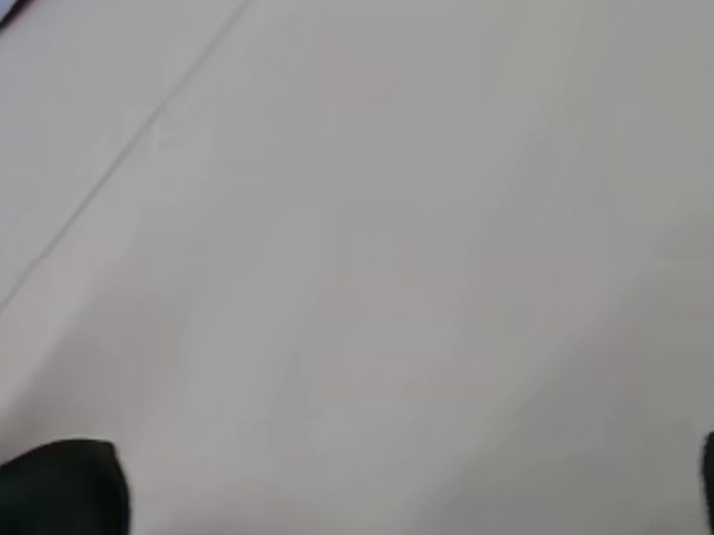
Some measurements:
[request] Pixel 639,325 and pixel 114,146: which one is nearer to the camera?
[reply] pixel 639,325
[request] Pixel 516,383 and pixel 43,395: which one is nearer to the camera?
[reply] pixel 516,383
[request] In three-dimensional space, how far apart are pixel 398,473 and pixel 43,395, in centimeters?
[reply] 13.4 centimetres
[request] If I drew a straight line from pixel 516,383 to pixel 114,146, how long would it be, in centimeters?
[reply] 18.2 centimetres
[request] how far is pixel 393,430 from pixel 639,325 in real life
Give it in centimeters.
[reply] 4.4 centimetres
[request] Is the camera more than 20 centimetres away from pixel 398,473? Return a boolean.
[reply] false
